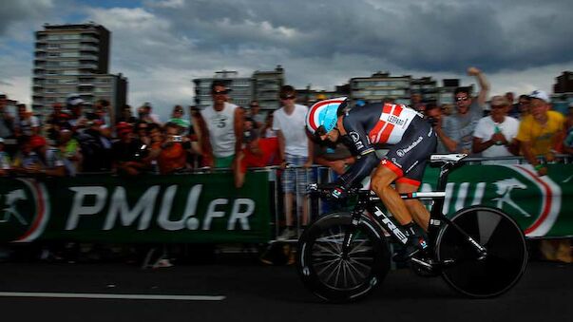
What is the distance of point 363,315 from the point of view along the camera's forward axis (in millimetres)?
4387

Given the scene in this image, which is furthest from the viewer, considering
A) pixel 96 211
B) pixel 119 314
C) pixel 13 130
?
pixel 13 130

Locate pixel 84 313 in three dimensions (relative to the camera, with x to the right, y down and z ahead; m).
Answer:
(-1.56, 1.18, 4.55)

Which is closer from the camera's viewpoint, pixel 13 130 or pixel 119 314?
pixel 119 314

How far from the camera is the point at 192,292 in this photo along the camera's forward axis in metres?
5.39

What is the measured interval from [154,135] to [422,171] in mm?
4003

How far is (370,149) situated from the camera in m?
4.70

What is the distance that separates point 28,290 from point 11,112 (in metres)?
5.40

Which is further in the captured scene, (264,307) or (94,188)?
(94,188)

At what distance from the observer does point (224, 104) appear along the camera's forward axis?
25.9 ft

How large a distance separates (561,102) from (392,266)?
18.0 feet

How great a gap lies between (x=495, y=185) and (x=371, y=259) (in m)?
2.92

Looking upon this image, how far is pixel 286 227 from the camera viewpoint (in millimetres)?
7258

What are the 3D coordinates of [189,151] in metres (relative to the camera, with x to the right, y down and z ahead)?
(-1.42, -0.14, 8.66)

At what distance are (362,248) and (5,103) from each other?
7.53 meters

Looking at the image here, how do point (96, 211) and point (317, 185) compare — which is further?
point (96, 211)

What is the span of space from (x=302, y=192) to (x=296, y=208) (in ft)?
0.71

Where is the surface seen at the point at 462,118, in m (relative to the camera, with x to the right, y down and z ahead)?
(2.34, -0.57, 7.87)

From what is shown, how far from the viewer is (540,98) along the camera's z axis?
7129mm

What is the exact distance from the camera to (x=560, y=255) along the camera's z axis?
22.6 ft

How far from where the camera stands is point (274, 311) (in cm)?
459

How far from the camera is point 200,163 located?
8477 mm

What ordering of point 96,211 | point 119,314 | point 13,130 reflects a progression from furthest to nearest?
point 13,130 → point 96,211 → point 119,314
